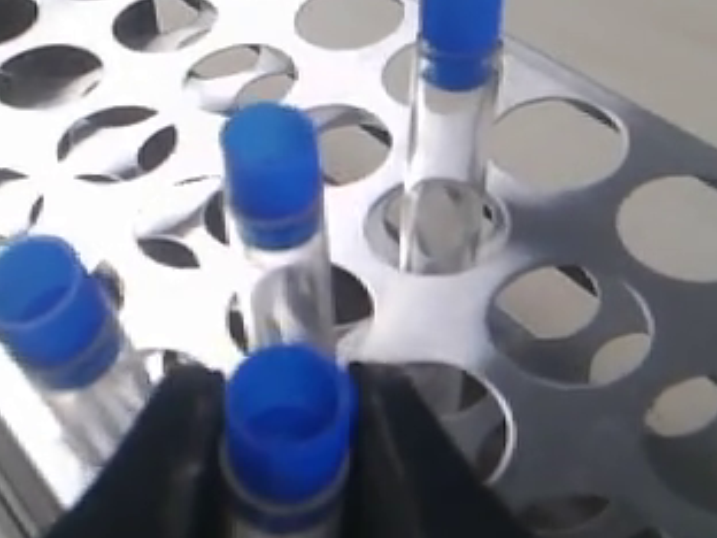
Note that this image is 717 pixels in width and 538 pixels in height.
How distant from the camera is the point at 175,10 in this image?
0.775 ft

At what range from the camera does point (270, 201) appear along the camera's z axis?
0.129m

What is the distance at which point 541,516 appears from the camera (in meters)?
0.140

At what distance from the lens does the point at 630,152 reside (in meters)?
0.178

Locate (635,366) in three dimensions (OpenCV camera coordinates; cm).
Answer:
(3.6, 1.2, 15.2)

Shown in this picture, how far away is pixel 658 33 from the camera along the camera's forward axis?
0.356m

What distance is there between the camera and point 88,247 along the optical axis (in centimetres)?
17.3

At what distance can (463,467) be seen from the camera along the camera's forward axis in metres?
0.097

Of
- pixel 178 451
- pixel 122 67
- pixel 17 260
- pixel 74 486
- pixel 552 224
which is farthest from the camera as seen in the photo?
pixel 122 67

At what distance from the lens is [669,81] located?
337mm

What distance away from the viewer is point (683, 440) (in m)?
0.146

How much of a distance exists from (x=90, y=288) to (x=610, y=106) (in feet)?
0.329

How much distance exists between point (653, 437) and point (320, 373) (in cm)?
5.9

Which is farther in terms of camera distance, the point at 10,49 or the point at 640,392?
the point at 10,49

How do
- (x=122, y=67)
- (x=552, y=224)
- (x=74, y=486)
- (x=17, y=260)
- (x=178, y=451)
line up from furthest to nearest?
(x=122, y=67)
(x=552, y=224)
(x=74, y=486)
(x=17, y=260)
(x=178, y=451)

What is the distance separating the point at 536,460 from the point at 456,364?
0.67 inches

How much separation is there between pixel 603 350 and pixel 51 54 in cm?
11.9

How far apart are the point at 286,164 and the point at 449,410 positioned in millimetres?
46

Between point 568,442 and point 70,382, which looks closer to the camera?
point 70,382

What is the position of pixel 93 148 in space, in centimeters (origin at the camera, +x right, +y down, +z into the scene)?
(-4.6, -2.1, 19.4)

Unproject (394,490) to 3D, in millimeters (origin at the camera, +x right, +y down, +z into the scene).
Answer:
(3, 17, 93)

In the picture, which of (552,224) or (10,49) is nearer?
(552,224)

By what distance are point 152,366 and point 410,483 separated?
0.239ft
